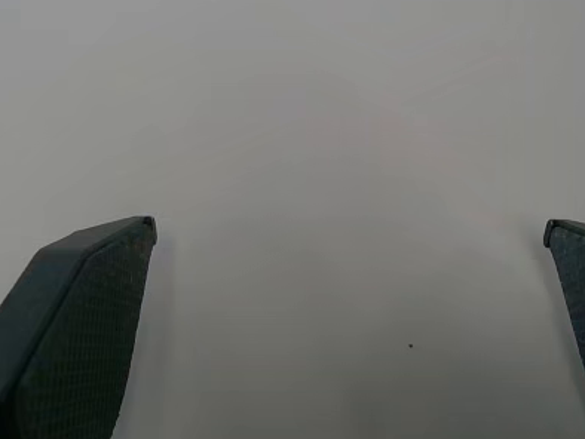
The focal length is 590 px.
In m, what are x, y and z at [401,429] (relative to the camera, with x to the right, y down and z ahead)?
(0.017, 0.033, 0.092)

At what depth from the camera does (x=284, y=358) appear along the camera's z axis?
0.332 feet

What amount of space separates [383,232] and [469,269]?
1.8 cm

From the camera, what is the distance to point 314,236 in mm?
117

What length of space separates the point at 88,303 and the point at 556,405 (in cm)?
7.2

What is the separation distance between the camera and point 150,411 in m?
0.095

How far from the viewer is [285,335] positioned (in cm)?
10.4

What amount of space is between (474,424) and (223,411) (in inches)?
1.54

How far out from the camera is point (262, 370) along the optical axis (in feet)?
0.328

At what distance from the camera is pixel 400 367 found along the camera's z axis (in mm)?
99

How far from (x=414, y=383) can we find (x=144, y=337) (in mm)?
46

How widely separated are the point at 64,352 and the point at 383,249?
65 mm

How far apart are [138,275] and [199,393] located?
0.88 inches

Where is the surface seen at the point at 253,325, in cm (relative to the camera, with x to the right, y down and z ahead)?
(-0.7, 1.9, 10.5)

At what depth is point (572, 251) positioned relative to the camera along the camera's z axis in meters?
0.094

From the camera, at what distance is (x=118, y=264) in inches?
3.30

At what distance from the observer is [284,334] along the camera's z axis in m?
0.104

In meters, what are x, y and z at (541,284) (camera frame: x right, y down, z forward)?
(0.046, 0.012, 0.108)
